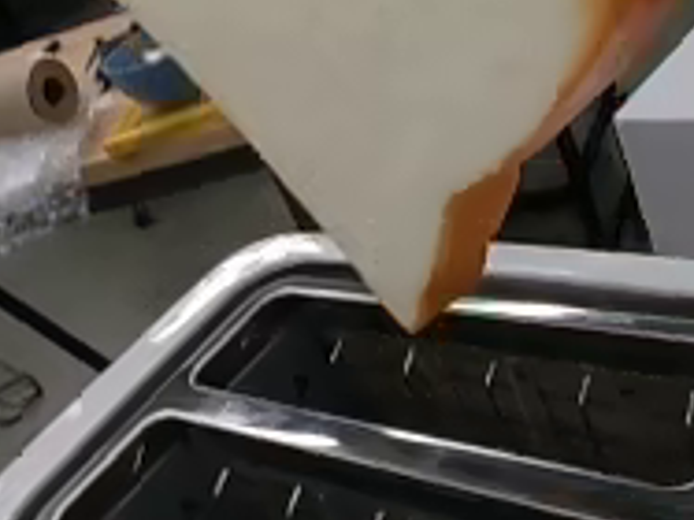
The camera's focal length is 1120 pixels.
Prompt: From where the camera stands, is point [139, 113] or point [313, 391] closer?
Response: The closer one is point [313, 391].

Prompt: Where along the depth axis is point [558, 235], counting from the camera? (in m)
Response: About 2.03 metres.

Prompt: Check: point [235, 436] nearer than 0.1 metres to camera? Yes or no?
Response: no

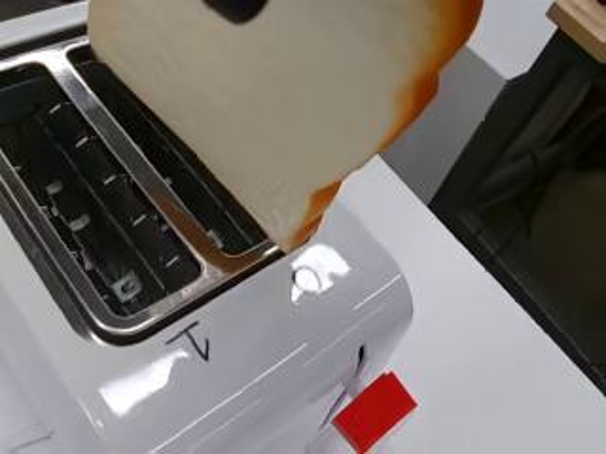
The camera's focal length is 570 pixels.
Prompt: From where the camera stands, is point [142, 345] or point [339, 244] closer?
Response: The closer one is point [142, 345].

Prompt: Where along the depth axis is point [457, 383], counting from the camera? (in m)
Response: About 0.48 metres.

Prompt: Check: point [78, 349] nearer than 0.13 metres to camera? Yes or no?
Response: no

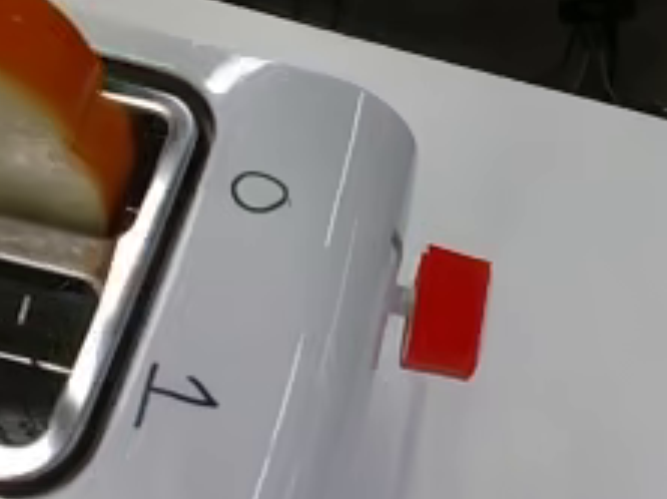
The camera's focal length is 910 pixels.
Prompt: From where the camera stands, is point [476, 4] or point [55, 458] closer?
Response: The closer one is point [55, 458].

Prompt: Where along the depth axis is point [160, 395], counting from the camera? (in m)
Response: About 0.18 metres.

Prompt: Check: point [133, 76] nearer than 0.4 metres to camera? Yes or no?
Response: yes

